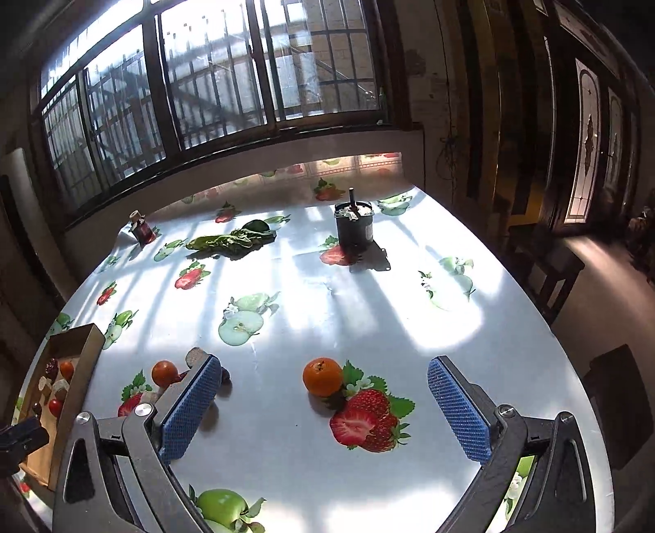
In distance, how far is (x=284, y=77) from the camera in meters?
0.931

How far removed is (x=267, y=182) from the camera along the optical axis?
1.896 feet

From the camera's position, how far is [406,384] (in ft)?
0.662

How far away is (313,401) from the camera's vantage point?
0.204 meters

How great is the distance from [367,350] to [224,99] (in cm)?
139.4

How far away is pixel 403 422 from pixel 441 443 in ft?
0.125

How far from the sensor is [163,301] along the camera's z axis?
350mm

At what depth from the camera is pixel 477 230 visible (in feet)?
3.668

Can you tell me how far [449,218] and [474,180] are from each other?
1.006 m

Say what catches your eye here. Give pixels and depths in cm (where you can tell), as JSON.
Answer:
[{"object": "lone tangerine", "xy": [322, 376], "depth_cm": 19.5}, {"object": "barred window", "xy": [213, 82]}]

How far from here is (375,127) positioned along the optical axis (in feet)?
3.354

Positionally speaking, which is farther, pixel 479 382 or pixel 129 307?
pixel 129 307

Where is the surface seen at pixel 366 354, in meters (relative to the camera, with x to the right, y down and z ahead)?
(0.042, 0.069, 0.234)

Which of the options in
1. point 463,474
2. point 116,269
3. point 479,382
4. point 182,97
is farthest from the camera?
point 182,97

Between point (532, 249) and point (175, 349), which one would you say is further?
point (532, 249)

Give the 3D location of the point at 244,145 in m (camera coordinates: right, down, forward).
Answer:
(-0.385, -0.670, 1.050)

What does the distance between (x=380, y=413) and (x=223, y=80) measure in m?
1.485

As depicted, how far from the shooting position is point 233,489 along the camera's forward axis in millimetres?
143
